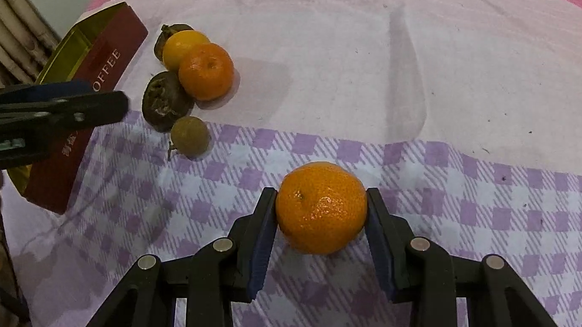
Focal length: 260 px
which one is more distant the small brownish-green fruit at (190, 137) or the orange at (320, 206)
the small brownish-green fruit
Give an estimate of the distance between the orange at (320, 206) and the small brownish-green fruit at (190, 137).
9.1 centimeters
Across, is the orange at (320, 206) bigger than 6.2 centimeters? Write 1 for yes and 0 for no.
0
depth from camera for the dark round fruit at (167, 101)
15.4 centimeters
